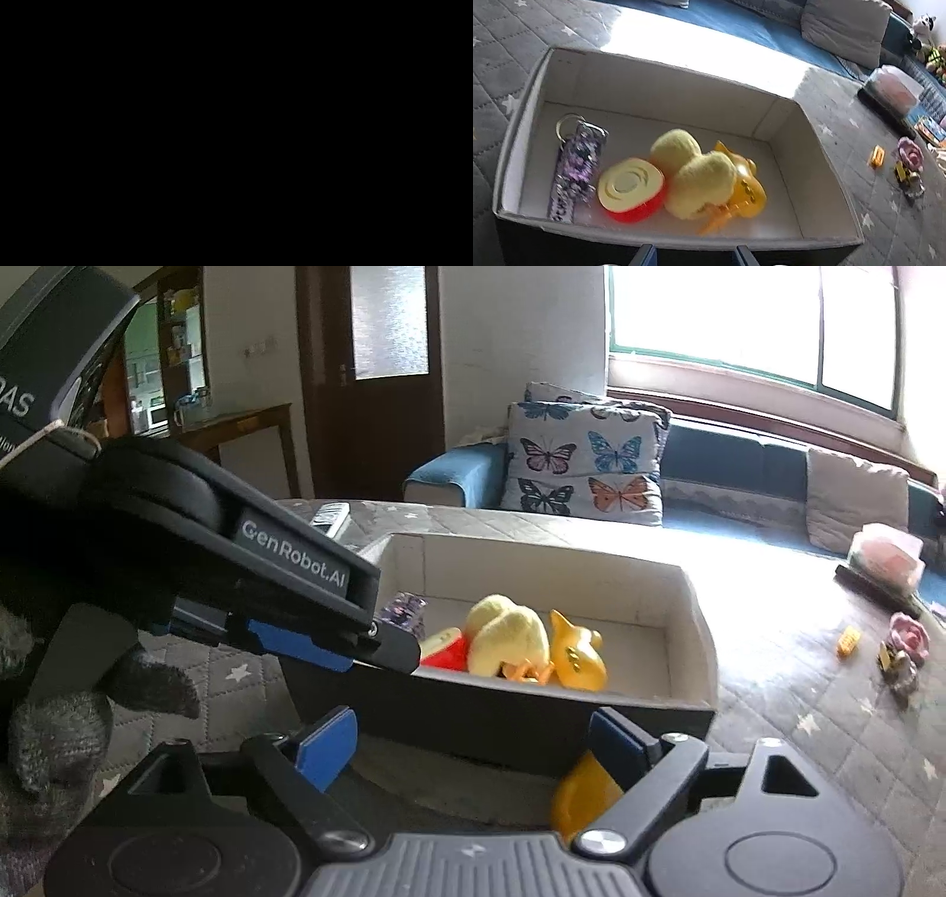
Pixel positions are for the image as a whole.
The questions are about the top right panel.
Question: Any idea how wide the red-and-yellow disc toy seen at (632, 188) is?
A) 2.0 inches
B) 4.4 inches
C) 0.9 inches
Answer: A

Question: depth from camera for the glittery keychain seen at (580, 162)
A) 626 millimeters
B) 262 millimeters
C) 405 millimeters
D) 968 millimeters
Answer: B

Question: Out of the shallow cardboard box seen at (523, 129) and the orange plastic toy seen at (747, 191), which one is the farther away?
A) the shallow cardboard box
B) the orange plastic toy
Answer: B

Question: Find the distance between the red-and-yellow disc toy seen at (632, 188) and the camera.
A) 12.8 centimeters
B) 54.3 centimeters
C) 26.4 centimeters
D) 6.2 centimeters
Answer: C

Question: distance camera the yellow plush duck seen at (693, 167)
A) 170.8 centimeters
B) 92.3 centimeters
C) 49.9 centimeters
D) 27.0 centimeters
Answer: D

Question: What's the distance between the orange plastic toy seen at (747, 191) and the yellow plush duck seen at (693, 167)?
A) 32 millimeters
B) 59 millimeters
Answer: B

